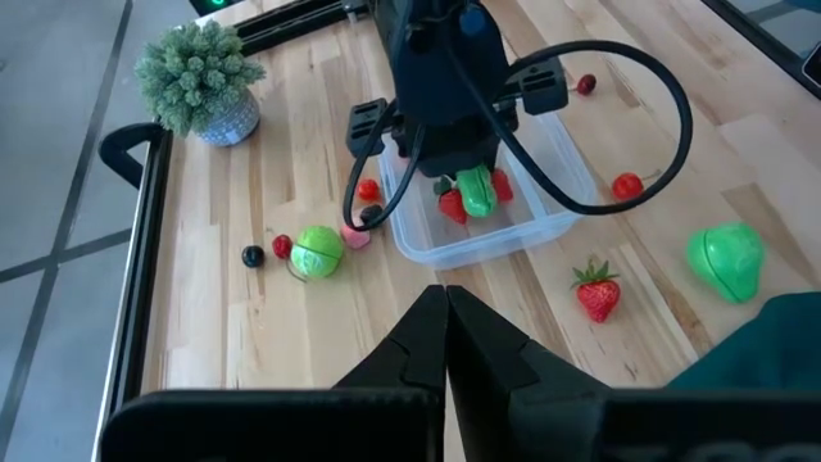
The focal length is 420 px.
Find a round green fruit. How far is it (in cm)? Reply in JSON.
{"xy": [316, 252], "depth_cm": 40.4}
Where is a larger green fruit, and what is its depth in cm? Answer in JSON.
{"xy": [726, 254], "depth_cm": 30.1}
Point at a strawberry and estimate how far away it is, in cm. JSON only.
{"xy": [597, 289], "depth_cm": 32.8}
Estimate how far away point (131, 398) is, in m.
0.402
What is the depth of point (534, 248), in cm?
38.4
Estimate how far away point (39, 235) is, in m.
2.027
